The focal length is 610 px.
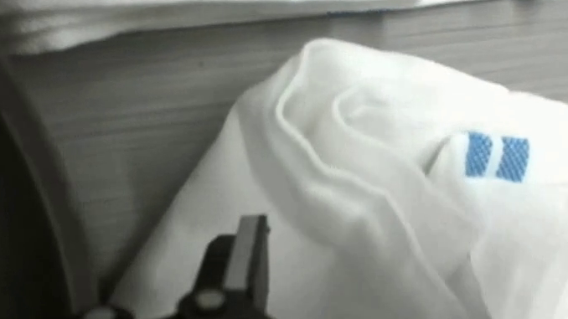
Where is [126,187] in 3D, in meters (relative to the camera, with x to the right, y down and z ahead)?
(-0.050, 0.009, 0.200)

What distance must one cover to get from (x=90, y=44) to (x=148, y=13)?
2.7cm

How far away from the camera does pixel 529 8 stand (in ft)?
0.692

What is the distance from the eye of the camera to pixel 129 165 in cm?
19.9

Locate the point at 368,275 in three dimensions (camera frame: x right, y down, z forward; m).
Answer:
(0.025, 0.034, 0.181)

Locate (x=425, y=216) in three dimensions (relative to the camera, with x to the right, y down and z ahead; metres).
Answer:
(0.043, 0.017, 0.184)

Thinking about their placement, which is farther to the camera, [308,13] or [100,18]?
[308,13]

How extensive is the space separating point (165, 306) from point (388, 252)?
0.223 ft

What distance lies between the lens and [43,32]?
157mm

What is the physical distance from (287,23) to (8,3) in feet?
0.261

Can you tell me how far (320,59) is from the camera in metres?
0.184

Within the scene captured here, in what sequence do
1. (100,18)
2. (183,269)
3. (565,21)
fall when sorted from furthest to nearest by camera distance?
(565,21), (183,269), (100,18)

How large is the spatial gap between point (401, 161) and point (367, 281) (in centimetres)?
3.7

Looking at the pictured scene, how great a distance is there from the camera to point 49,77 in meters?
0.185

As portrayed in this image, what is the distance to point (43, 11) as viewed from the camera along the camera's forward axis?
0.153m

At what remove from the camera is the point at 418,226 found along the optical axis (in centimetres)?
18.3

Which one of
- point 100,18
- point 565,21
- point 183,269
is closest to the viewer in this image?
point 100,18

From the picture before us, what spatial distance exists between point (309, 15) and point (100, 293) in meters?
0.117

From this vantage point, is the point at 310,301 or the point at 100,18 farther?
the point at 310,301

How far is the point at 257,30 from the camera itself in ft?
0.634

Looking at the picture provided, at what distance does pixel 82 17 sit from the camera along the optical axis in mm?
159

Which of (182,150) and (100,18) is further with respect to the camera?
(182,150)

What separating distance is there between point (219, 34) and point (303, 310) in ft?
0.290
